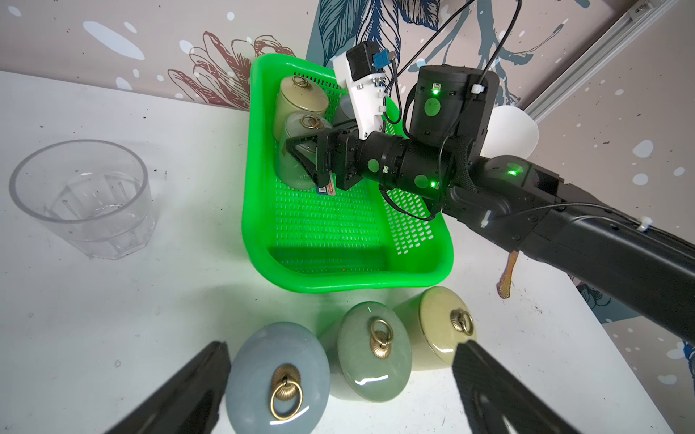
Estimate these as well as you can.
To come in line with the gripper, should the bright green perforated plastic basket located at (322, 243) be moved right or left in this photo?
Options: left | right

right

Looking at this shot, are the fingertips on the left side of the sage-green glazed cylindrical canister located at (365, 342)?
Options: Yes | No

Yes

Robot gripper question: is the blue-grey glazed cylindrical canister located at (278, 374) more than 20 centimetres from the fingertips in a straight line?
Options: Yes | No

No

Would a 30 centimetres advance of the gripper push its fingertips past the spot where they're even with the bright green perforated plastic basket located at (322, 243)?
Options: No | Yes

Yes

